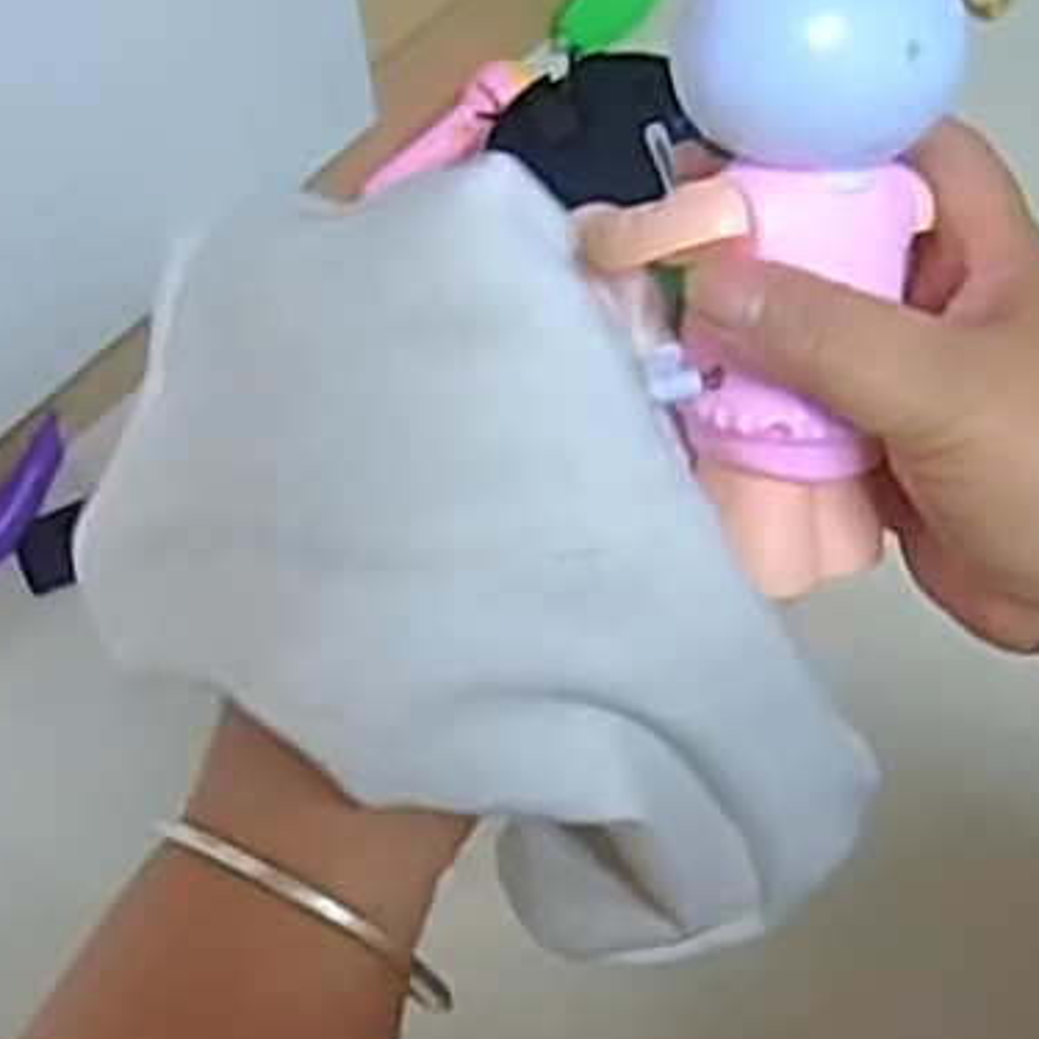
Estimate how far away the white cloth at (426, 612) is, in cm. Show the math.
Edges: (233, 215), (656, 964)
Real size ≈ 17.3 cm
Size in pixels = sqrt((656 - 233)^2 + (964 - 215)^2) = 860 px
Focal length ≈ 1750 px
Distance = focal length * real size / size in pixels = 1750 * 17.3 / 860 = 35.2 cm
